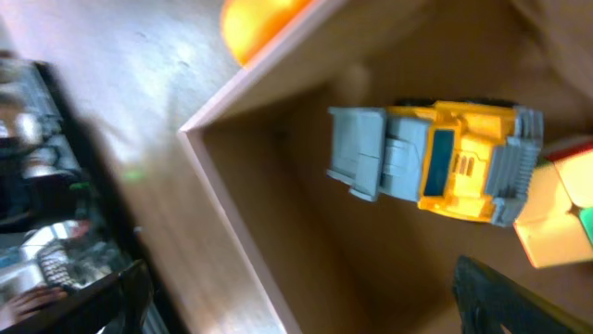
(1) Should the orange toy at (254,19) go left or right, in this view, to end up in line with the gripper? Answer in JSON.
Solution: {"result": "right"}
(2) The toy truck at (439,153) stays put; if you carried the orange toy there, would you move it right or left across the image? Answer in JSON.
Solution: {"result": "right"}
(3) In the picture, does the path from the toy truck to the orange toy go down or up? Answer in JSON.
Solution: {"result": "up"}
